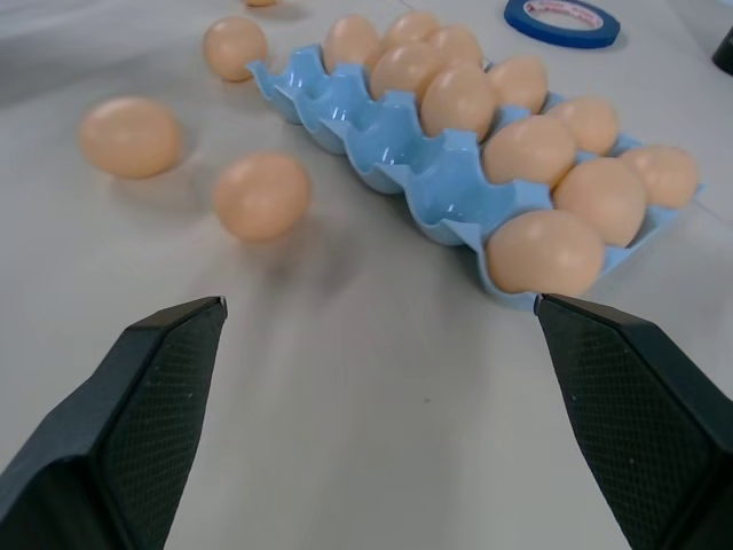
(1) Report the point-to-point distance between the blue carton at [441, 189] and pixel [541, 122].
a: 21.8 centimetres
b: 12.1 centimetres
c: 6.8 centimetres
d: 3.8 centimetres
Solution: c: 6.8 centimetres
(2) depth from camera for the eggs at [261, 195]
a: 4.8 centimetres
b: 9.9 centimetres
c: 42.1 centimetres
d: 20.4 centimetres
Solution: d: 20.4 centimetres
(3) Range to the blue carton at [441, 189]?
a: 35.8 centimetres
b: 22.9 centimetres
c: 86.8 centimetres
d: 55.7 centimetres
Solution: b: 22.9 centimetres
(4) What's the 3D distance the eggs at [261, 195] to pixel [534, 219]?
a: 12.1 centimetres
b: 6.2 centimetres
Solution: a: 12.1 centimetres
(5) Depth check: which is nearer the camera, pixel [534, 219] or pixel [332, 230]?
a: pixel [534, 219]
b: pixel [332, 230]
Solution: a: pixel [534, 219]
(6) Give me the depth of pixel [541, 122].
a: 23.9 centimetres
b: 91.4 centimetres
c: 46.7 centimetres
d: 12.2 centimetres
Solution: a: 23.9 centimetres
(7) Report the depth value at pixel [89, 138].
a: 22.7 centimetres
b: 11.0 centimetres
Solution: a: 22.7 centimetres
